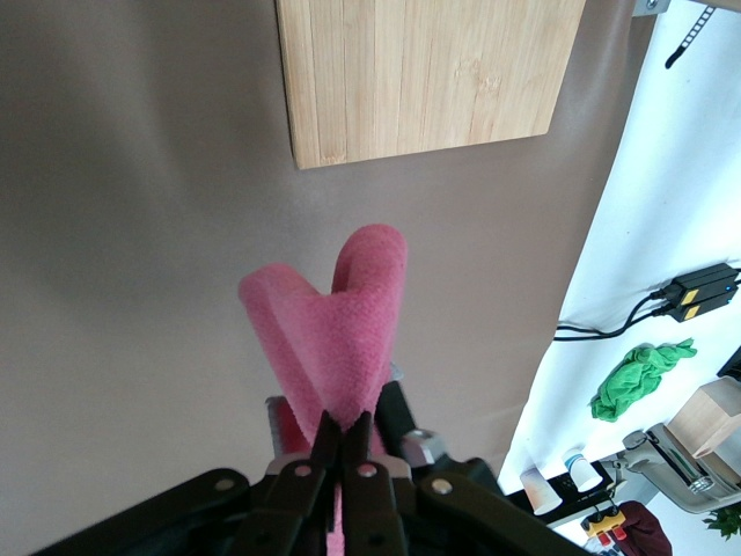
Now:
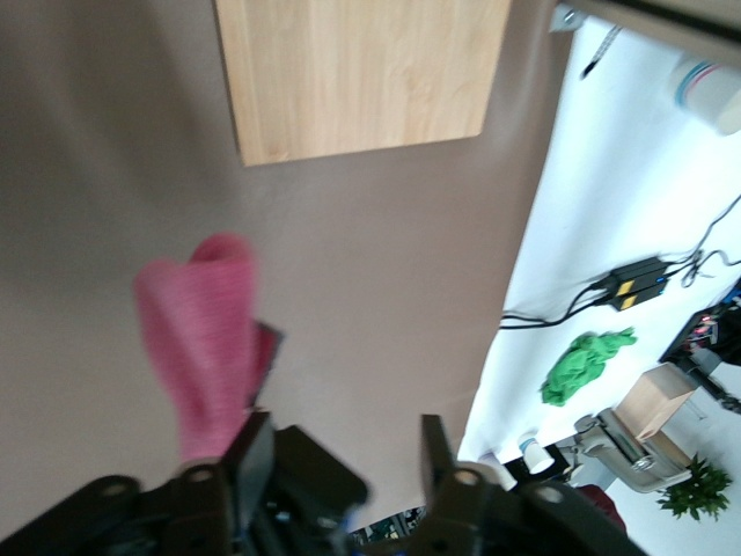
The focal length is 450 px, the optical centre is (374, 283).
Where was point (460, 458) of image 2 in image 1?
[503, 473]
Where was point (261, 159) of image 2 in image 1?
[317, 162]
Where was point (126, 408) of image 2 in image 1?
[170, 422]
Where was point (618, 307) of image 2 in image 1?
[681, 317]
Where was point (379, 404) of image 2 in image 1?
[424, 419]
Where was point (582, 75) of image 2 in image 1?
[661, 66]
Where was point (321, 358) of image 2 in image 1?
hidden
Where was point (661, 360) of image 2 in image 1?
[720, 374]
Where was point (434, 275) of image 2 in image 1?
[489, 284]
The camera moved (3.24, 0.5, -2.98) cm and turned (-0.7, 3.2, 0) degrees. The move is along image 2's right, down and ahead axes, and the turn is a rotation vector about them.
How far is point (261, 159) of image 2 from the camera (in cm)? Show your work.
In image 1: (317, 162)
Lens distortion: small
Corrected for the turn = (317, 162) rotated by (0.7, -3.2, 0) degrees = (291, 155)
Disparity in x = 291 - 261 = 30 px
Pixels from centre = 291 - 374 = -83 px
Depth = (focal length · move right - pixels from centre · move ahead) / disparity = (450 · 3.24 - (-83) · (-2.98)) / 30 = (1458 - 247.34) / 30 = 1210.66 / 30 = 40.4 cm
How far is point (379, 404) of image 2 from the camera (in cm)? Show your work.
In image 1: (424, 419)
Lens distortion: small
Corrected for the turn = (424, 419) rotated by (0.7, -3.2, 0) degrees = (399, 412)
Disparity in x = 399 - 379 = 20 px
Pixels from centre = 399 - 374 = 25 px
Depth = (focal length · move right - pixels from centre · move ahead) / disparity = (450 · 3.24 - 25 · (-2.98)) / 20 = (1458 - (-74.5)) / 20 = 1532.5 / 20 = 76.6 cm
